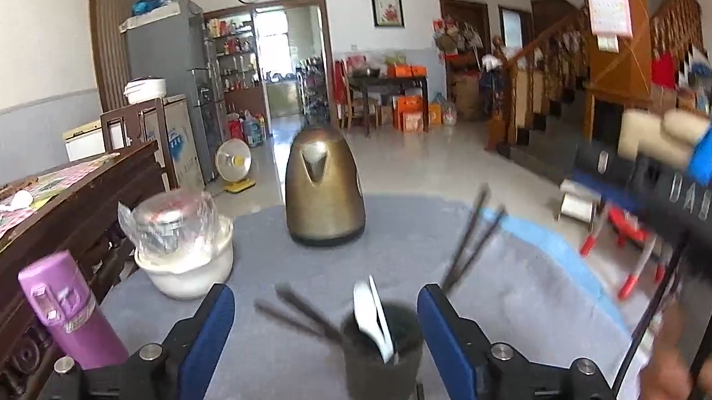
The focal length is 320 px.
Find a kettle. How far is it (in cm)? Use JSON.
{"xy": [325, 202], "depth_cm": 56.4}
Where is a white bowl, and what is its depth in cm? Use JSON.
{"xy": [190, 284], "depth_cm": 46.2}
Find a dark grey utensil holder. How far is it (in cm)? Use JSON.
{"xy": [376, 386], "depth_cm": 26.0}
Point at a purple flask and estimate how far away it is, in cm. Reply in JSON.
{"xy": [76, 309], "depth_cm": 20.4}
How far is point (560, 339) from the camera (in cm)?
30.9
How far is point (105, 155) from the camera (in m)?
0.76
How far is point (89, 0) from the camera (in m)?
1.57
